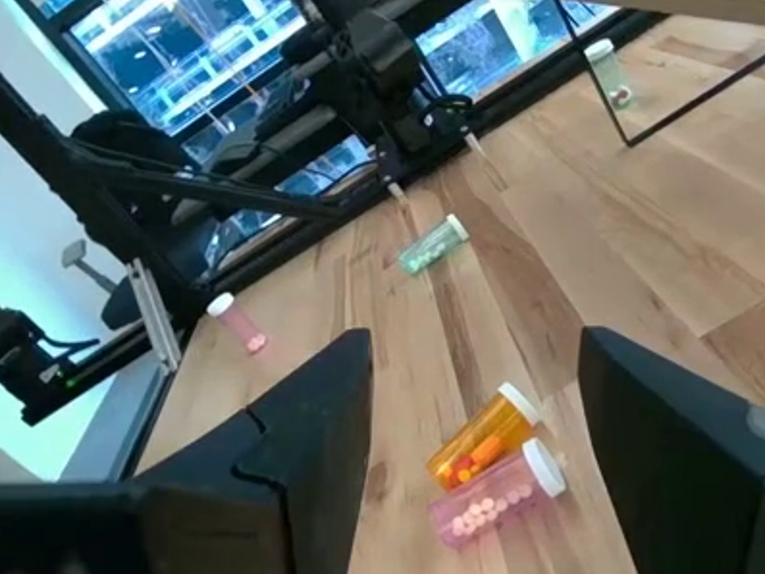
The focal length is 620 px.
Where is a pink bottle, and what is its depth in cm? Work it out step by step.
Location: (519, 484)
Edges: (439, 536), (553, 460)
Span in pixels = sqrt((553 - 439)**2 + (536 - 460)**2) = 137 px
Physical span ~ 6.9 cm
Depth = focal length * physical span / span in pixels = 620 * 6.9 / 137 = 31.2 cm
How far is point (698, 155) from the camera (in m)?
0.446
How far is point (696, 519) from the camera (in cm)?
7.0
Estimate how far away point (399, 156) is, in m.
0.755
